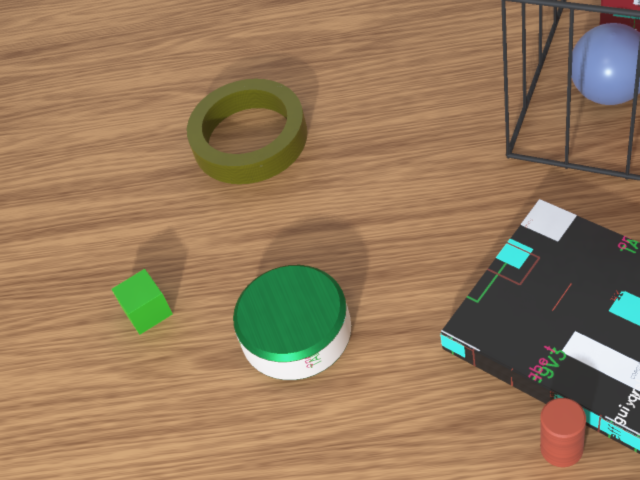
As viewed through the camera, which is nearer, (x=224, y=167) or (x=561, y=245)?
(x=561, y=245)

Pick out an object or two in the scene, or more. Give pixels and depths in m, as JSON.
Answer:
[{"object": "ball", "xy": [606, 63], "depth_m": 0.836}, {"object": "cylinder", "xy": [562, 432], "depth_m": 0.665}]

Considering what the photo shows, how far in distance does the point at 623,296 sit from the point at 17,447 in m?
0.456

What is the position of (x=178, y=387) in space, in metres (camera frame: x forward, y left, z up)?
(0.786, 0.106, -0.111)

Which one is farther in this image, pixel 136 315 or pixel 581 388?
pixel 136 315

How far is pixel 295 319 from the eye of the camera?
2.505ft

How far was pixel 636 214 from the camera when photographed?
0.813 metres

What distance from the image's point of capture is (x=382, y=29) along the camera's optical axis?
3.236 feet

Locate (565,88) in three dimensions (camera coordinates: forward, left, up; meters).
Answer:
(0.904, -0.212, 0.131)

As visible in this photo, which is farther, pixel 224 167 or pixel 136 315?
pixel 224 167

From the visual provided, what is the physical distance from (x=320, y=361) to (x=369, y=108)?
269 millimetres

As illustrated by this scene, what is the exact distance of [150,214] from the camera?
2.935 feet

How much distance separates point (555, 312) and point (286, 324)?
0.193 metres

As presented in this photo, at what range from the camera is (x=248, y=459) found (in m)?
0.741

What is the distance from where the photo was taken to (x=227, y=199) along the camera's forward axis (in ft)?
2.922

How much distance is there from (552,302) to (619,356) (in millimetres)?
62

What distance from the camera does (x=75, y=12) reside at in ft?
3.534

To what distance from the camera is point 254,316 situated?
30.35 inches
